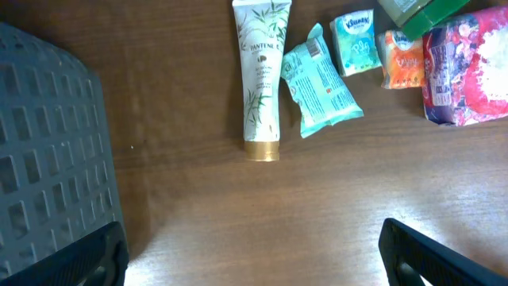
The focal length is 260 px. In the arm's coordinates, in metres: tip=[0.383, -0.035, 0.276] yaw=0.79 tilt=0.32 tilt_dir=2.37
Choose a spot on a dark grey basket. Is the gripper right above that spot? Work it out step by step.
Dark grey basket: at (59, 193)
Spot straight below the gripper: (254, 145)
Gap right in the picture ≈ -0.185 m
Gap up in the picture ≈ -0.034 m
Picture right, in the arm's axes = (cos(yaw), sin(yaw)) = (cos(0.79), sin(0.79)) = (0.704, 0.710)
Picture up, in the arm's axes = (-sin(yaw), cos(yaw)) = (-0.710, 0.704)
Move = gap right * picture right + gap up * picture up = -0.185 * (0.704, 0.710) + (-0.034) * (-0.710, 0.704) = (-0.106, -0.155) m
Target = tip + move = (0.383, -0.035) + (-0.106, -0.155) = (0.277, -0.190) m
Distance to move = sqrt((-0.106)^2 + (-0.155)^2) = 0.188 m
Lined up (within 0.02 m)? 0.188 >= 0.02, so no
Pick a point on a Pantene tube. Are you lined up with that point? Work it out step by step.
Pantene tube: at (262, 15)
Spot straight below the gripper: (254, 145)
Gap right in the picture ≈ 0.009 m
Gap up in the picture ≈ 0.165 m
Picture right, in the arm's axes = (cos(yaw), sin(yaw)) = (cos(0.79), sin(0.79)) = (0.704, 0.710)
Picture up, in the arm's axes = (-sin(yaw), cos(yaw)) = (-0.710, 0.704)
Move = gap right * picture right + gap up * picture up = 0.009 * (0.704, 0.710) + 0.165 * (-0.710, 0.704) = (-0.111, 0.123) m
Target = tip + move = (0.383, -0.035) + (-0.111, 0.123) = (0.272, 0.088) m
Distance to move = sqrt((-0.111)^2 + 0.123^2) = 0.166 m
Lined up (within 0.02 m)? 0.166 >= 0.02, so no
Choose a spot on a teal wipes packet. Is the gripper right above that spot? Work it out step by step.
Teal wipes packet: at (321, 95)
Spot straight below the gripper: (254, 145)
Gap right in the picture ≈ 0.084 m
Gap up in the picture ≈ 0.064 m
Picture right, in the arm's axes = (cos(yaw), sin(yaw)) = (cos(0.79), sin(0.79)) = (0.704, 0.710)
Picture up, in the arm's axes = (-sin(yaw), cos(yaw)) = (-0.710, 0.704)
Move = gap right * picture right + gap up * picture up = 0.084 * (0.704, 0.710) + 0.064 * (-0.710, 0.704) = (0.014, 0.105) m
Target = tip + move = (0.383, -0.035) + (0.014, 0.105) = (0.397, 0.070) m
Distance to move = sqrt(0.014^2 + 0.105^2) = 0.106 m
Lined up (within 0.02 m)? 0.106 >= 0.02, so no
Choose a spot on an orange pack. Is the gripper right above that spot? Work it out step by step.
Orange pack: at (401, 51)
Spot straight below the gripper: (254, 145)
Gap right in the picture ≈ 0.189 m
Gap up in the picture ≈ 0.123 m
Picture right, in the arm's axes = (cos(yaw), sin(yaw)) = (cos(0.79), sin(0.79)) = (0.704, 0.710)
Picture up, in the arm's axes = (-sin(yaw), cos(yaw)) = (-0.710, 0.704)
Move = gap right * picture right + gap up * picture up = 0.189 * (0.704, 0.710) + 0.123 * (-0.710, 0.704) = (0.046, 0.221) m
Target = tip + move = (0.383, -0.035) + (0.046, 0.221) = (0.429, 0.186) m
Distance to move = sqrt(0.046^2 + 0.221^2) = 0.226 m
Lined up (within 0.02 m)? 0.226 >= 0.02, so no
